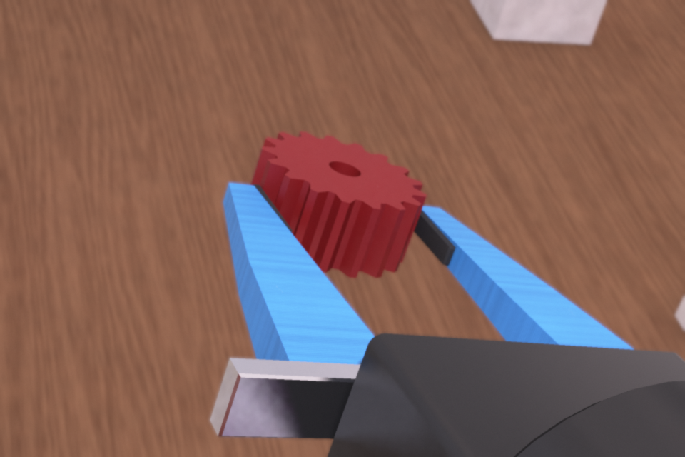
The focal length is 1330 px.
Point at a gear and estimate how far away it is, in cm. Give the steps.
Pixel: (341, 201)
Opposite edges: (253, 176), (411, 234)
Size in the image = √((411 − 253)² + (234 − 176)²) = 168 px
Real size ≈ 4.2 cm
Depth = focal length × real size / size in the image = 1330 × 4.2 / 168 = 33.2 cm
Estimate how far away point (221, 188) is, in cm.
208.7
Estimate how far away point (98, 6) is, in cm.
244.2
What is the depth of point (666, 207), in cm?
231.2
